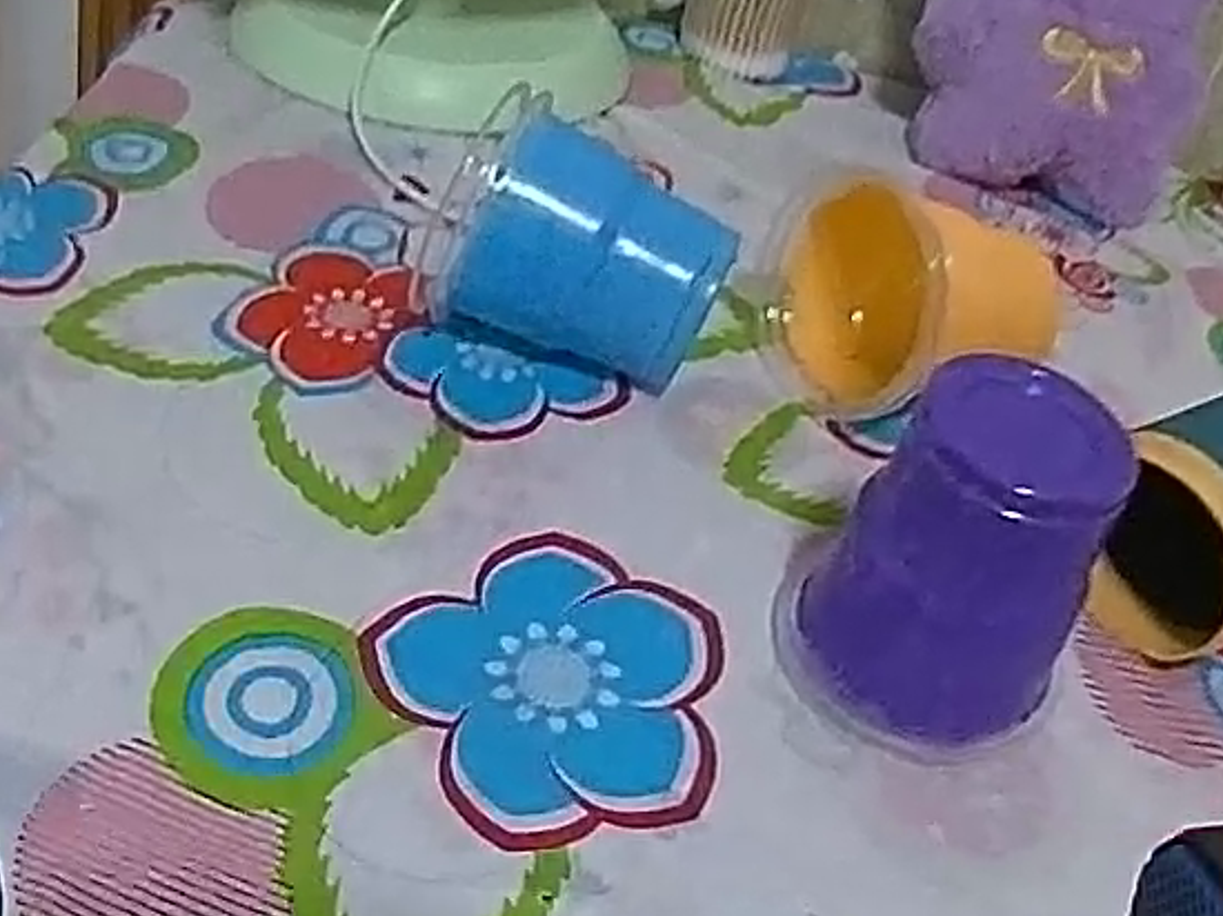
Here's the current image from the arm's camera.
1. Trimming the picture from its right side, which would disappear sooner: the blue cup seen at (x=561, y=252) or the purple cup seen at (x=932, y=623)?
the purple cup
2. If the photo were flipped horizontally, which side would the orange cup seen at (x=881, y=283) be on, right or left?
left
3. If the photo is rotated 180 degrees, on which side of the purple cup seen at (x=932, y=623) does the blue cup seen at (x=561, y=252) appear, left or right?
right
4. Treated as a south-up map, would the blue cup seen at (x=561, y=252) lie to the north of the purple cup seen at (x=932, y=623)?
no
